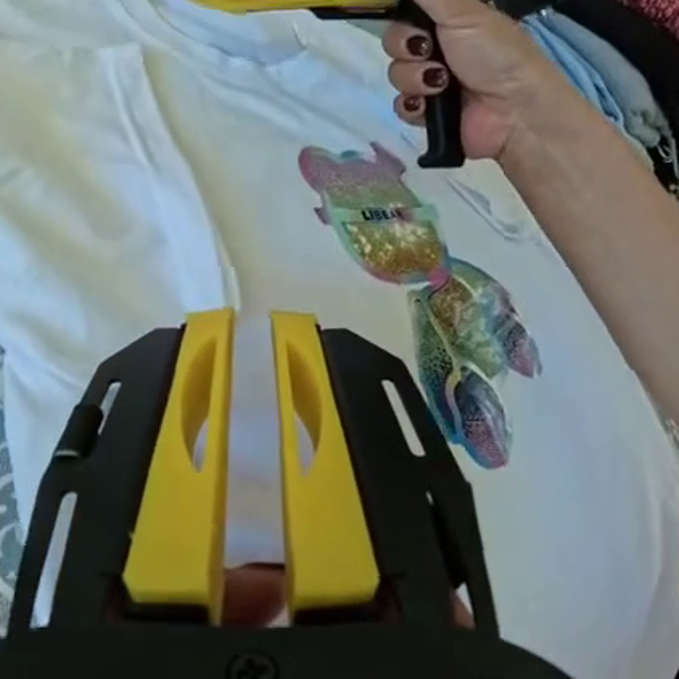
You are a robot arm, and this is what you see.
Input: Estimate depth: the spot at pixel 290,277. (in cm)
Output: Roughly 24.6 cm
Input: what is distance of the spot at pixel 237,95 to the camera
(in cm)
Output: Roughly 27.9 cm
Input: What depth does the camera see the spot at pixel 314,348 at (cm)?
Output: Roughly 10.8 cm
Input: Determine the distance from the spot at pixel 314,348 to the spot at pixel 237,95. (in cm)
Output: Roughly 24.8 cm
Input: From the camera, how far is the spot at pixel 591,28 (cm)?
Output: Roughly 61.6 cm
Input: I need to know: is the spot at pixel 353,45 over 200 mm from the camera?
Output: Yep
